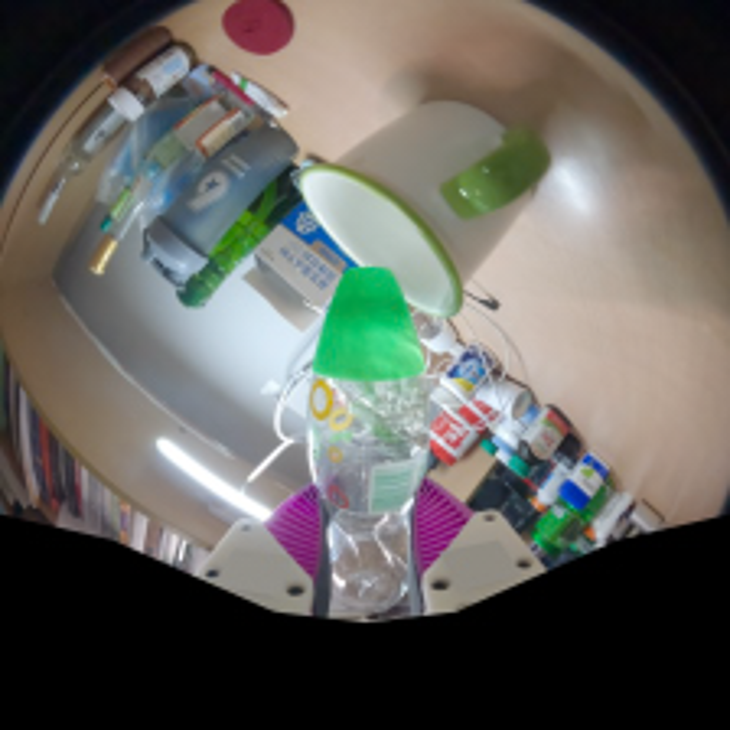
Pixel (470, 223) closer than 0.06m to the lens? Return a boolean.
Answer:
False
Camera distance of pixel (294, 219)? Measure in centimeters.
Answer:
About 33.3cm.
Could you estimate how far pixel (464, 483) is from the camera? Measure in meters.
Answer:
About 0.531m.
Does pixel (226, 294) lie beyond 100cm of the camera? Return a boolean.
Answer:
False
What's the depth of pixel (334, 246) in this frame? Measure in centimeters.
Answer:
About 33.8cm.
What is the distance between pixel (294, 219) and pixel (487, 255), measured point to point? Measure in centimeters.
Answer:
About 29.8cm.
